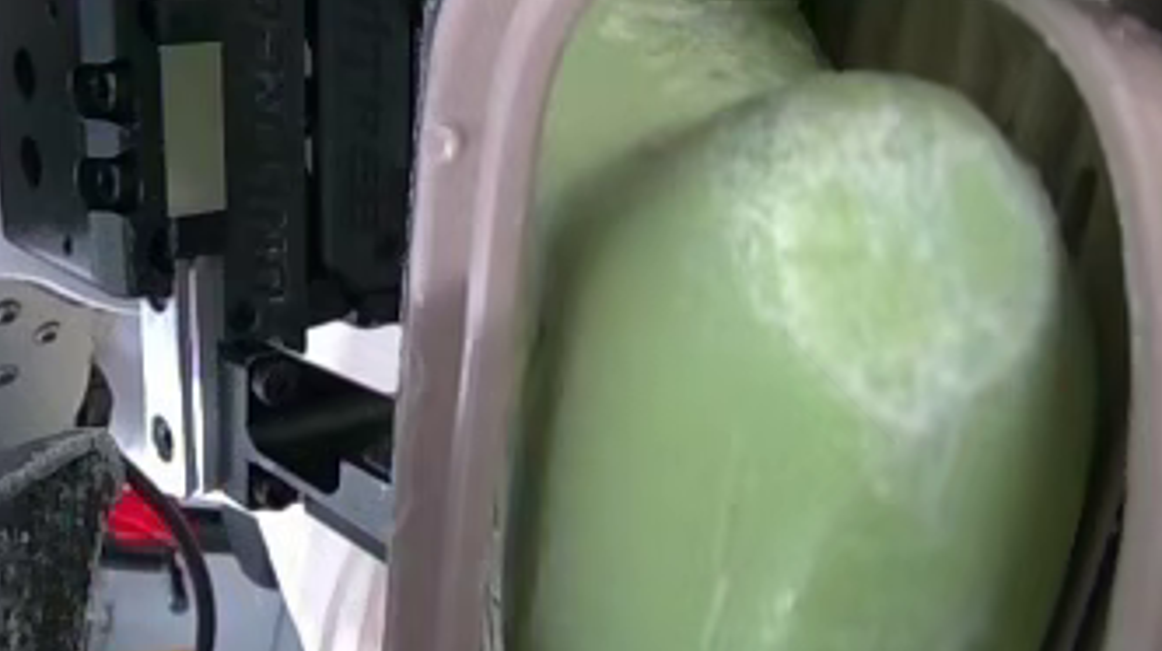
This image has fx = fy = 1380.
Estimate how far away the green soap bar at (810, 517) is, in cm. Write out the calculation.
Actual size ≈ 2.4 cm
Endpoints: (532, 480), (1070, 552)
Size in pixels = √((1070 − 532)² + (552 − 480)²) = 543 px
Depth = focal length × actual size / size in pixels = 1380 × 2.4 / 543 = 6.1 cm
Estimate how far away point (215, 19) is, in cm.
14.1
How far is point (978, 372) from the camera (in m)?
0.06
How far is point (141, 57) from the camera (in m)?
0.14
